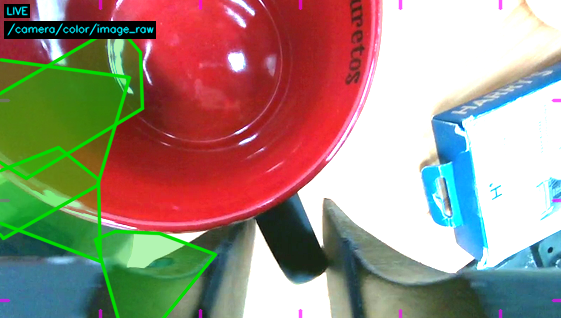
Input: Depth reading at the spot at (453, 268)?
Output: 25.0 centimeters
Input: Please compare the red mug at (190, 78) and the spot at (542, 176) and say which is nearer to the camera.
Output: The red mug at (190, 78)
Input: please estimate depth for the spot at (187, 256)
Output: 7.8 centimeters
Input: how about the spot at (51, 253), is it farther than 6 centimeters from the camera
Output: Yes
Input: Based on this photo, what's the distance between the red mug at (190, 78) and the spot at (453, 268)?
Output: 25.1 centimeters
